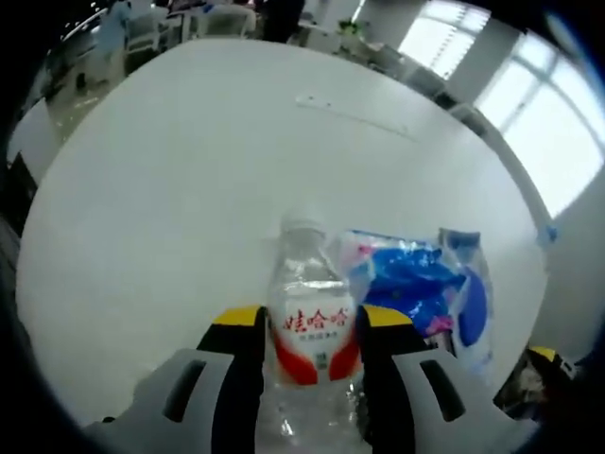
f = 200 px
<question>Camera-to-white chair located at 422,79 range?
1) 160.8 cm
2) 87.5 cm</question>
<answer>1) 160.8 cm</answer>
